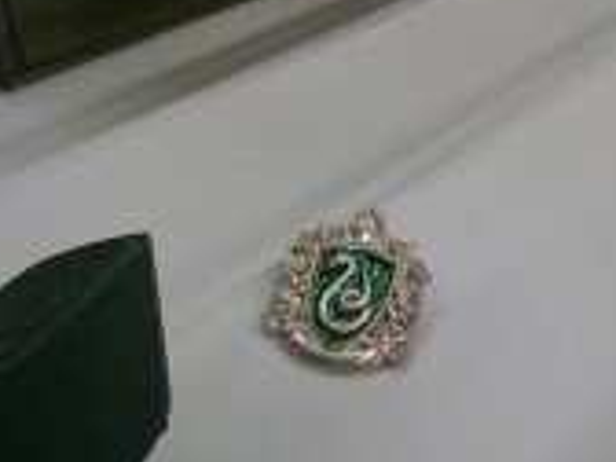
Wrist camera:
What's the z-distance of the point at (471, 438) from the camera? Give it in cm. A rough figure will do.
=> approximately 17 cm
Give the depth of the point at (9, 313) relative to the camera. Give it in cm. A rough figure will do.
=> approximately 8 cm
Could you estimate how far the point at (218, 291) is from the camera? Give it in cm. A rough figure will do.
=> approximately 20 cm
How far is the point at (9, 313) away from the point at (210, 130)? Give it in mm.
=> approximately 171 mm
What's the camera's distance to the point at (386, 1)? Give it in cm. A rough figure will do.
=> approximately 31 cm
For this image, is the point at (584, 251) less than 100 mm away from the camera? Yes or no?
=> no
